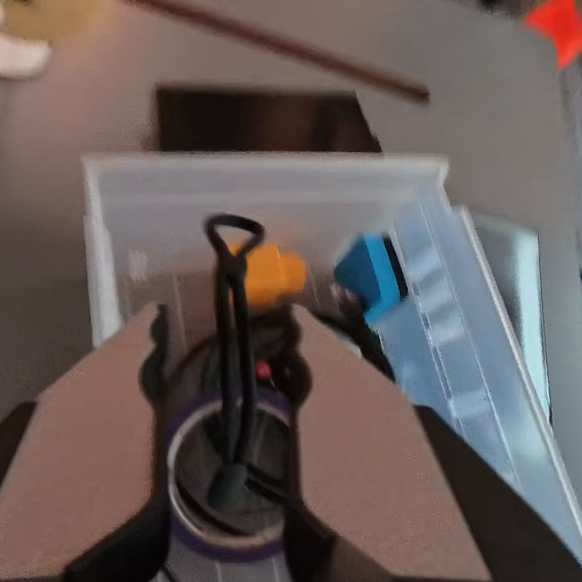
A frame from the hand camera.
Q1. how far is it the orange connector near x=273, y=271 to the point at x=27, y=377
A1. 17.1 centimetres

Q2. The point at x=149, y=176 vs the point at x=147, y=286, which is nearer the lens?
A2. The point at x=149, y=176

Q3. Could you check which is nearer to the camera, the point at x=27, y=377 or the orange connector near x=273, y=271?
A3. The point at x=27, y=377

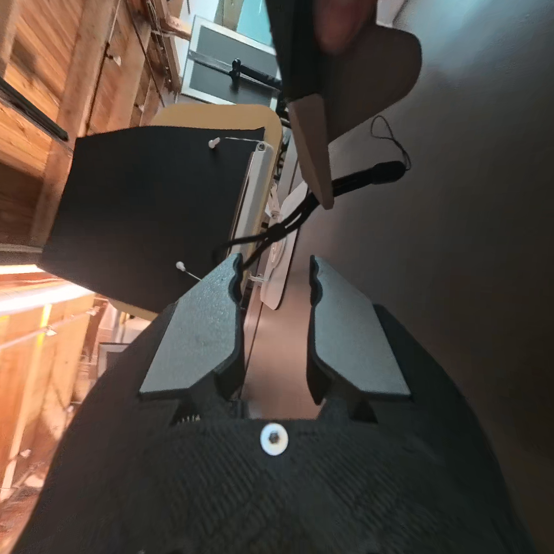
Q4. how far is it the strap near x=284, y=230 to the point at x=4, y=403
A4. 532.6 centimetres

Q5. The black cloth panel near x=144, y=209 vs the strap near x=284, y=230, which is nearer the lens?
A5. The strap

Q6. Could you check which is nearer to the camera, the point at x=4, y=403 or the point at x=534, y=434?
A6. The point at x=534, y=434

